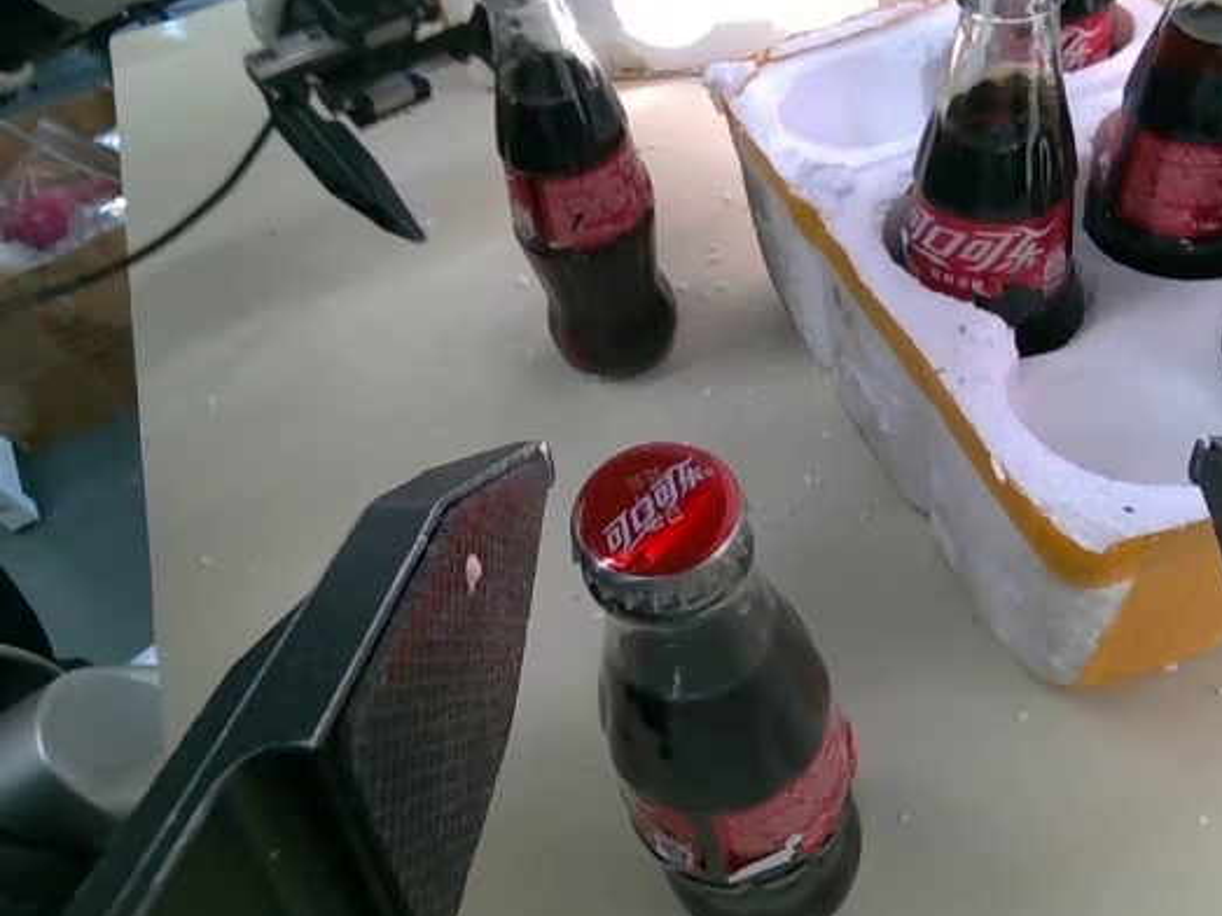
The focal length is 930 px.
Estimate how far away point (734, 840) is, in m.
0.19
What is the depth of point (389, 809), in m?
0.06
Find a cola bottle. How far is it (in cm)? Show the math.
Location: (730, 732)
Opposite edges: (609, 738), (815, 651)
Size in the image = √((815 - 609)² + (738 - 651)²) = 224 px
Physical size ≈ 4.4 cm
Distance from the camera = focal length × physical size / size in the image = 930 × 4.4 / 224 = 18.3 cm
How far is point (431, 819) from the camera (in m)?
0.07
